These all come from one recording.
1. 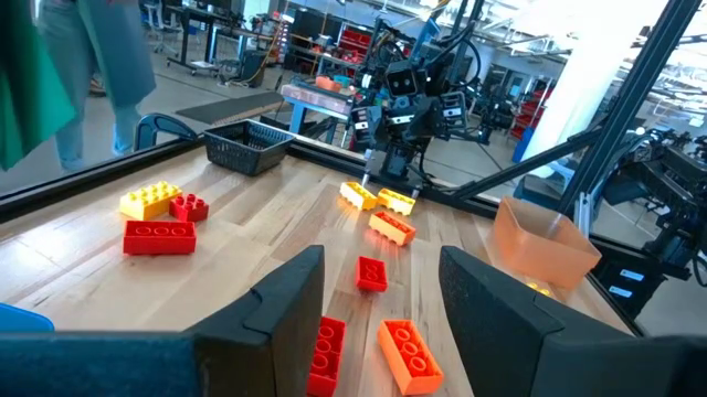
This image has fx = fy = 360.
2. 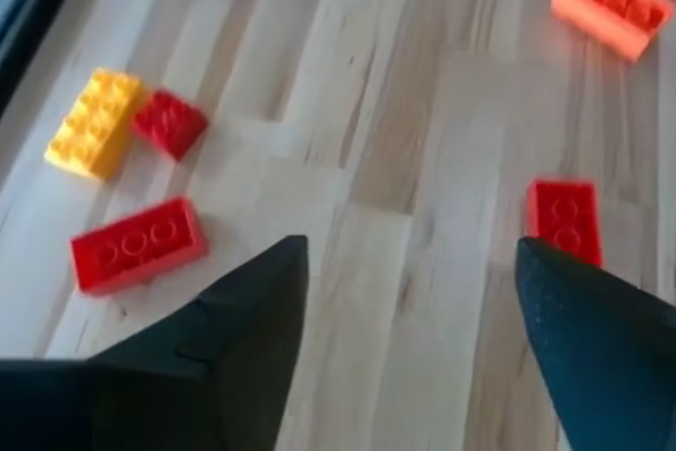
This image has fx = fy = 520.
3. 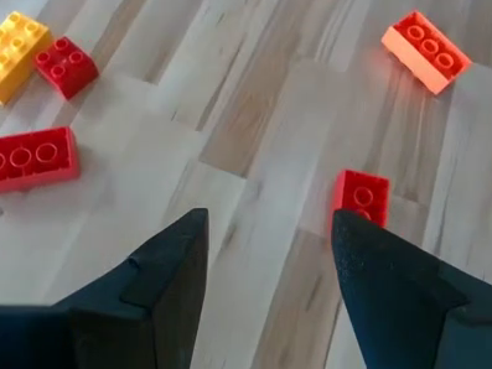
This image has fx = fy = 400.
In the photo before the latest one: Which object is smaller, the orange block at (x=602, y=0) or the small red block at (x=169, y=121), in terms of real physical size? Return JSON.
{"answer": "small red block"}

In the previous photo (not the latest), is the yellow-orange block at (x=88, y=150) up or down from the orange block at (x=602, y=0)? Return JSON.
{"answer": "down"}

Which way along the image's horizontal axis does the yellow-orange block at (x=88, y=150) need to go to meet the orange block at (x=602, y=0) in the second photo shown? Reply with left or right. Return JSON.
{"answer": "right"}

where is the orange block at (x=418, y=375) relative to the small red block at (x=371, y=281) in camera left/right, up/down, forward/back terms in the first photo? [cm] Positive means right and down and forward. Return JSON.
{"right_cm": 3.3, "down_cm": 5.2, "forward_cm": -10.7}

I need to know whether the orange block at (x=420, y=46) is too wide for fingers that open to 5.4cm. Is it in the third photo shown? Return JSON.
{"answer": false}

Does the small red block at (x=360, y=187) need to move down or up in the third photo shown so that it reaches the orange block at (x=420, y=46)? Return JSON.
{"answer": "up"}

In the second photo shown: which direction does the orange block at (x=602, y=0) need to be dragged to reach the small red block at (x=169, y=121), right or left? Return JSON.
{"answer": "left"}

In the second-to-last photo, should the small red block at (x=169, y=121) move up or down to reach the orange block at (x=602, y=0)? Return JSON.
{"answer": "up"}

